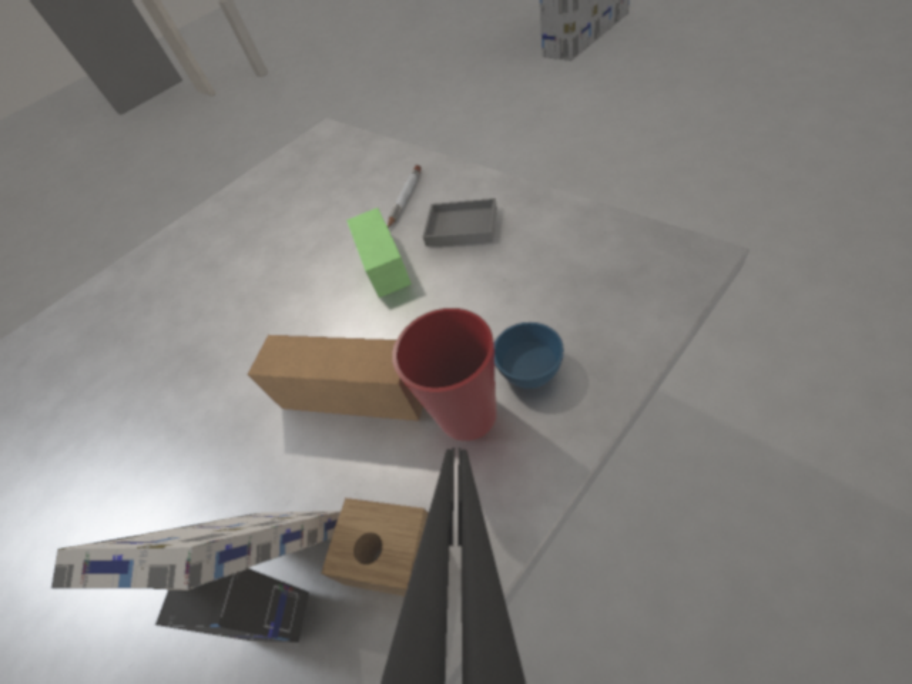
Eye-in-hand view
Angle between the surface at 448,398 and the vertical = 6 deg
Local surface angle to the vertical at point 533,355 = 90 deg
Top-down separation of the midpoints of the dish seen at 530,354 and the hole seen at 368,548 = 20.9 centimeters
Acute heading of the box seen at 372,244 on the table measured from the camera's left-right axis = 69 deg
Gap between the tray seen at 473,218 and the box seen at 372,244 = 3.5 centimeters
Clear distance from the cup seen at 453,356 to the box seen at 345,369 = 1.0 centimeters
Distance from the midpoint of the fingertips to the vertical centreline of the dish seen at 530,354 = 18.5 centimeters
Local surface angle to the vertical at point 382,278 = 0 deg
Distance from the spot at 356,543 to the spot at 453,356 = 16.5 centimeters
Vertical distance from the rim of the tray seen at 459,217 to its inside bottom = 1.2 centimeters
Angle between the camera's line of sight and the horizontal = 51 deg
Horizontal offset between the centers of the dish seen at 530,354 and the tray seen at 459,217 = 23.2 centimeters
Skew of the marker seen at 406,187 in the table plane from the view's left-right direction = 75 deg
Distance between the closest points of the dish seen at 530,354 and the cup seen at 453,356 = 1.3 centimeters
